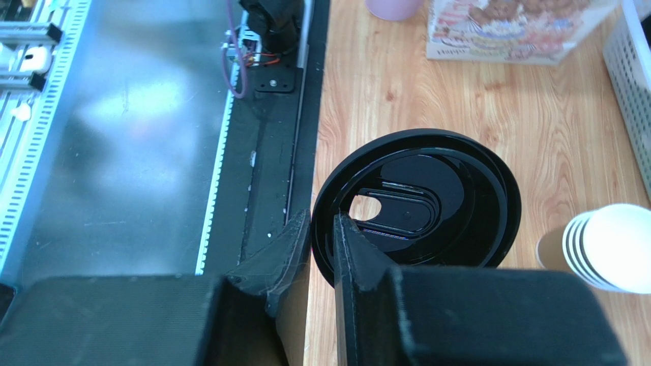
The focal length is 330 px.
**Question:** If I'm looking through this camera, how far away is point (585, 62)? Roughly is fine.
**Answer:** 53 cm

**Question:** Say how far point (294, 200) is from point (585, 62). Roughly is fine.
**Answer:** 52 cm

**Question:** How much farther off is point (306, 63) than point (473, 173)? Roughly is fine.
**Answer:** 45 cm

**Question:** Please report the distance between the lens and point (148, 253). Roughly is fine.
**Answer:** 52 cm

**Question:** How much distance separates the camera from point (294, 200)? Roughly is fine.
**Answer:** 53 cm

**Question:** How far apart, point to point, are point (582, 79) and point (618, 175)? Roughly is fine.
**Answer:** 16 cm

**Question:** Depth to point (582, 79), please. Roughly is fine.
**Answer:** 52 cm

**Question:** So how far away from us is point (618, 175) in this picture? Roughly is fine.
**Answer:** 47 cm

